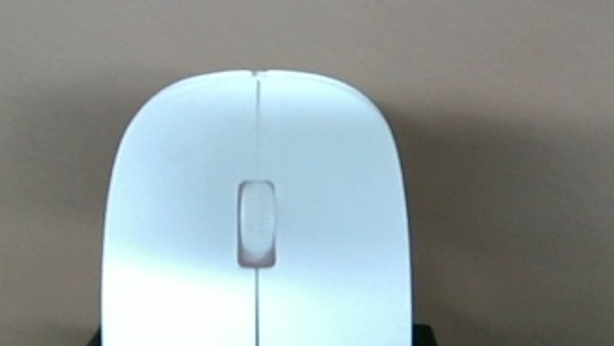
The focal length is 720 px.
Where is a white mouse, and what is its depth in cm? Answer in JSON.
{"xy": [256, 238], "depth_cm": 13.4}
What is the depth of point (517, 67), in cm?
18.2
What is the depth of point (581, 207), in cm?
18.5
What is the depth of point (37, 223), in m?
0.183
